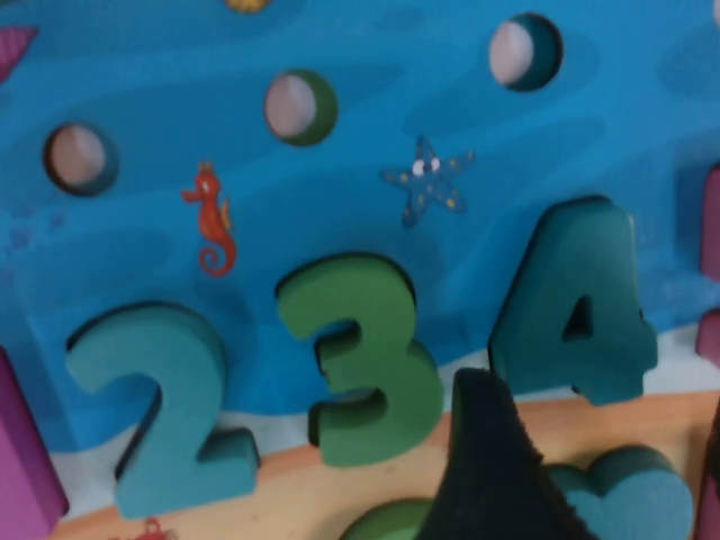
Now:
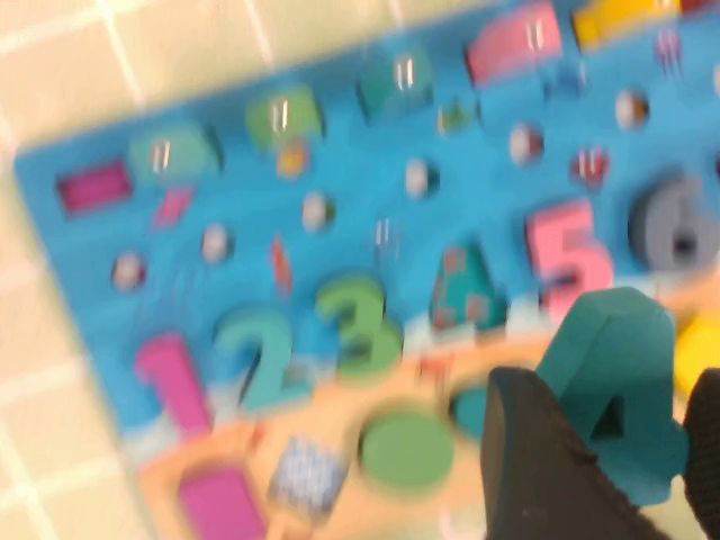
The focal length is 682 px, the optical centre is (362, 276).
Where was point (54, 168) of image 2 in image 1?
out of view
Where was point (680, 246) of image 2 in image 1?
out of view
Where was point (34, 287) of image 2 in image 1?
out of view
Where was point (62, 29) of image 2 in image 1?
out of view
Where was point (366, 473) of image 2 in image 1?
out of view
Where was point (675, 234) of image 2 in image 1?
out of view
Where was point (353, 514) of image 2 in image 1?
out of view
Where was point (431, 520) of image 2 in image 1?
out of view
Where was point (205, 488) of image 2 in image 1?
out of view
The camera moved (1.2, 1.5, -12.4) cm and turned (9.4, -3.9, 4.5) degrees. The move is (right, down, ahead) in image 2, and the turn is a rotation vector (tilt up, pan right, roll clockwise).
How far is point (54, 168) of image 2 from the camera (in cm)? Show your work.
In image 1: out of view, so can't triangulate
Depth: about 24.3 cm
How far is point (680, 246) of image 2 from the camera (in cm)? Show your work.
In image 1: out of view, so can't triangulate
Depth: about 24.7 cm
